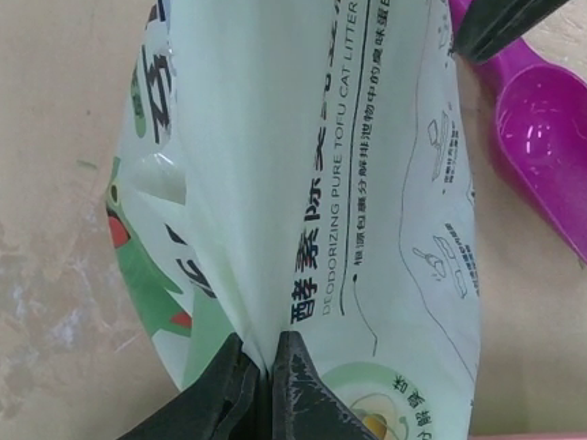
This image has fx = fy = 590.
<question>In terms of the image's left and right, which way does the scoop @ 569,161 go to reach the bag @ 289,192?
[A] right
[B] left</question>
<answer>[B] left</answer>
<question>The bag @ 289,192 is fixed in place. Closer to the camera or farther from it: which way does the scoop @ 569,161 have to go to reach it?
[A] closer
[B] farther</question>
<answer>[A] closer</answer>
